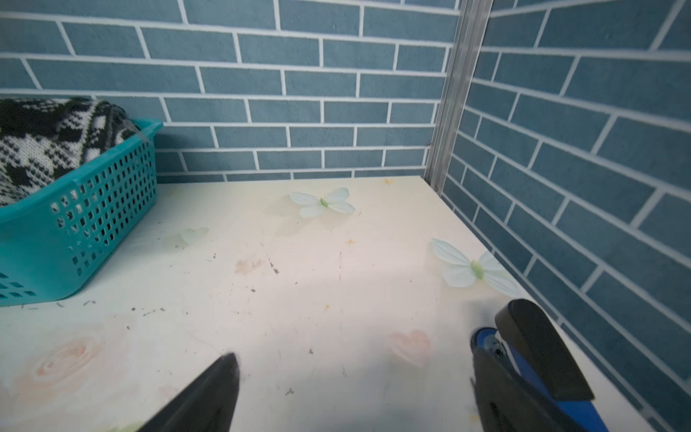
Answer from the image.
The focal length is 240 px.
the teal basket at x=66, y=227 depth along approach from fingertips ... 5 inches
lateral move to align with the blue stapler at x=533, y=393 ... 2 inches right
sideways alignment to the teal basket ... 10 inches left
